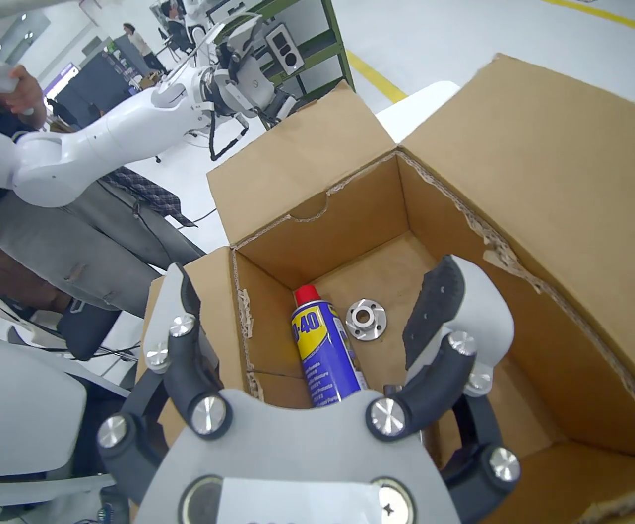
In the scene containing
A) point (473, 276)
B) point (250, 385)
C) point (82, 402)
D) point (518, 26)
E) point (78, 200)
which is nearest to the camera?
point (473, 276)

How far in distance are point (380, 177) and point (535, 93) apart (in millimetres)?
149

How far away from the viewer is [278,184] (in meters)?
0.29

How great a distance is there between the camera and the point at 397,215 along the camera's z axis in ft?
1.07

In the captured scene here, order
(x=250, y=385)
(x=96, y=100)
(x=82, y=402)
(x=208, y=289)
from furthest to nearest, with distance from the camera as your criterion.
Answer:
(x=96, y=100), (x=82, y=402), (x=208, y=289), (x=250, y=385)

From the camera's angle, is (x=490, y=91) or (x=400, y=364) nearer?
(x=490, y=91)

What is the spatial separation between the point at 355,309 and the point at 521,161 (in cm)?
23.5

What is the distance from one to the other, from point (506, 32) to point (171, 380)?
98.74 inches

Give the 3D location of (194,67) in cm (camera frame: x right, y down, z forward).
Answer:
(-15.8, -26.6, 32.1)

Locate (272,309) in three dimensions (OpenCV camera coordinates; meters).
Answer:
(-0.043, 0.070, 0.301)

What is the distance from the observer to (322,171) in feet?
0.89

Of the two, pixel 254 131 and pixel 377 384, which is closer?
pixel 377 384

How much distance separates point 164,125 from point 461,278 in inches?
17.47

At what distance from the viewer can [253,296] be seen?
273mm

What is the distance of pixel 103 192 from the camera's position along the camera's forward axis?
2.047 ft

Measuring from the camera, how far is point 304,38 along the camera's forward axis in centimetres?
136.6

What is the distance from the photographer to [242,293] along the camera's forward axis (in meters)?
0.26

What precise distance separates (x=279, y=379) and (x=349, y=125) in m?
0.29

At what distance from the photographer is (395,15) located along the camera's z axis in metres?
2.14

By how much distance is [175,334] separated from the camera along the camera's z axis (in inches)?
3.14

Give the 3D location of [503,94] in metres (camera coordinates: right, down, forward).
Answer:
(0.173, -0.140, 0.187)

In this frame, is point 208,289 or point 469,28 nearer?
point 208,289

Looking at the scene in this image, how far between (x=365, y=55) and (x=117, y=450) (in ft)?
8.97
